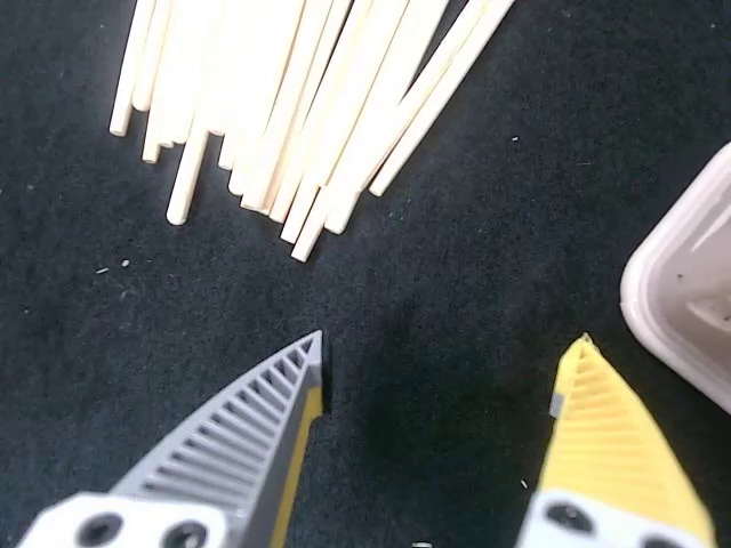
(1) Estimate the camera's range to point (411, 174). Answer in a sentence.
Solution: Its depth is about 0.180 m.
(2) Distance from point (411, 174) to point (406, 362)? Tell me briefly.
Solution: 0.065 m or so.
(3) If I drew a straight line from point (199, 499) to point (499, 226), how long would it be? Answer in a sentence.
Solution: I'd say 0.125 m.
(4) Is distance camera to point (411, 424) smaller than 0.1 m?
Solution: no
